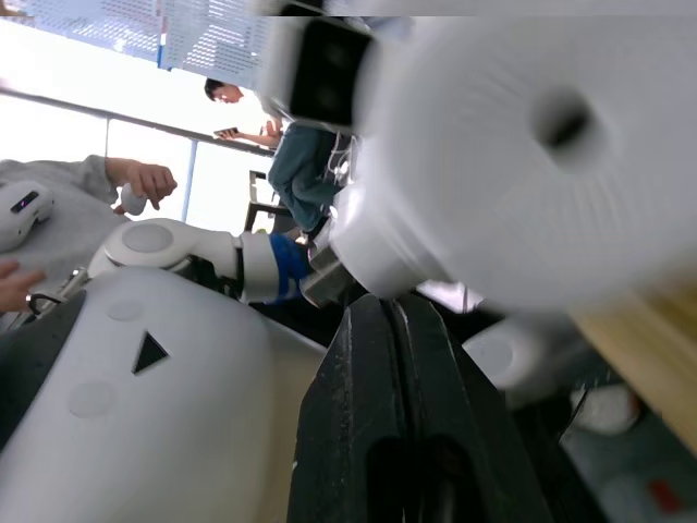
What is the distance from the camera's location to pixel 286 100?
0.590ft

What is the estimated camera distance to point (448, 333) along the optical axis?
0.07m

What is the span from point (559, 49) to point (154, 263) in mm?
343

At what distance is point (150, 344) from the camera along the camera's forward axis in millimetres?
245

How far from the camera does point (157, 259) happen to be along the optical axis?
1.158 feet

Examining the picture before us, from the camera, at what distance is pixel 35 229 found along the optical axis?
0.86m

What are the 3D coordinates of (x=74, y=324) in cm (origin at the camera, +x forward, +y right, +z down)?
(24.8, -16.1, 3.5)

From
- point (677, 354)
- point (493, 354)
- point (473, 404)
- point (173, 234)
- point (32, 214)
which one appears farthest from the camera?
point (32, 214)

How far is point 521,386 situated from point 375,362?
484mm

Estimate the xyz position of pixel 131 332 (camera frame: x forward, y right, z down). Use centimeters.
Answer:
(24.8, -12.7, 4.0)

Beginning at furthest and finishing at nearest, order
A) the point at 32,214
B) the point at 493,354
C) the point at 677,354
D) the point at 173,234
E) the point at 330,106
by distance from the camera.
1. the point at 32,214
2. the point at 493,354
3. the point at 173,234
4. the point at 677,354
5. the point at 330,106

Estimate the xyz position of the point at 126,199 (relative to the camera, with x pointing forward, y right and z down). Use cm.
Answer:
(94.7, -49.6, -14.3)

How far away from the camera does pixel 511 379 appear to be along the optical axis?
0.48 metres

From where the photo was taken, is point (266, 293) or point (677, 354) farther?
point (266, 293)

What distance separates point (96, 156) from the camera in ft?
3.17

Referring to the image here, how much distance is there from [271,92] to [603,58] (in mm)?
143

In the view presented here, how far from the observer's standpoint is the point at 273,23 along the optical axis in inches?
7.06

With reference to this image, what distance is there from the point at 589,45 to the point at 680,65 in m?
0.01

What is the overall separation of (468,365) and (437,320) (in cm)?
1.0

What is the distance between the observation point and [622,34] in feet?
0.23

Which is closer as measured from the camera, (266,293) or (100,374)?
(100,374)

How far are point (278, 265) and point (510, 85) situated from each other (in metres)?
0.33

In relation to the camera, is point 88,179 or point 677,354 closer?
point 677,354
